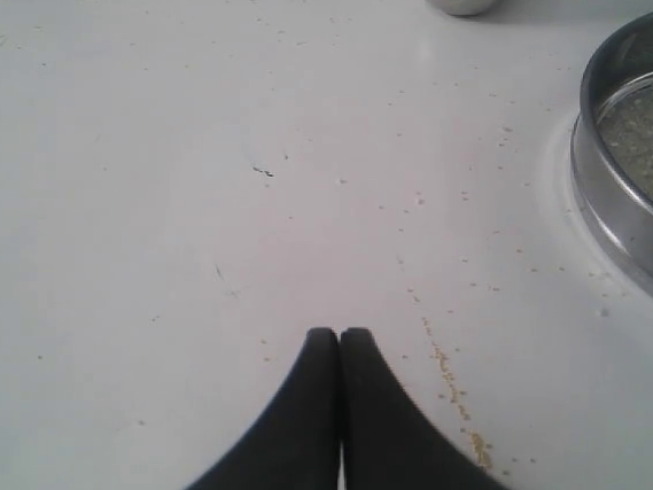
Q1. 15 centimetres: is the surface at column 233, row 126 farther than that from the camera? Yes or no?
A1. Yes

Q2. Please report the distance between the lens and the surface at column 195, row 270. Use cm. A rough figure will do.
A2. It's roughly 27 centimetres from the lens.

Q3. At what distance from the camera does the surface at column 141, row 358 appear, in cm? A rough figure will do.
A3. The camera is 24 centimetres from the surface at column 141, row 358.

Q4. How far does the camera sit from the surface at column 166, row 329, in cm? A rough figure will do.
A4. 25 centimetres.

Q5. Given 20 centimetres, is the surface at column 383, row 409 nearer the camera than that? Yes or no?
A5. Yes

